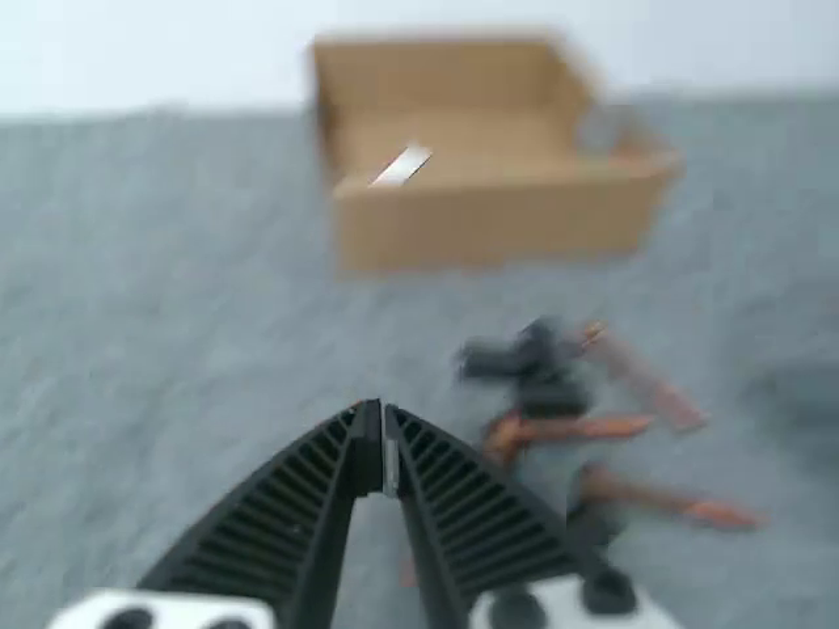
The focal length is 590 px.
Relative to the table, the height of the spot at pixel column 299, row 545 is 15.2 cm.
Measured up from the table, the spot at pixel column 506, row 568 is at 15.9 cm.
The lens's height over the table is 24.3 cm.
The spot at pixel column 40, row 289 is 0.0 cm above the table.
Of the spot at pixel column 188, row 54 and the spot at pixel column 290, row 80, the spot at pixel column 188, row 54 is higher.
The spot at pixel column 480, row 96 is 2.2 cm above the table.
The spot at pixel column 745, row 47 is 3.1 cm above the table.
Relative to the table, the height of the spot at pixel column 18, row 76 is 2.7 cm.
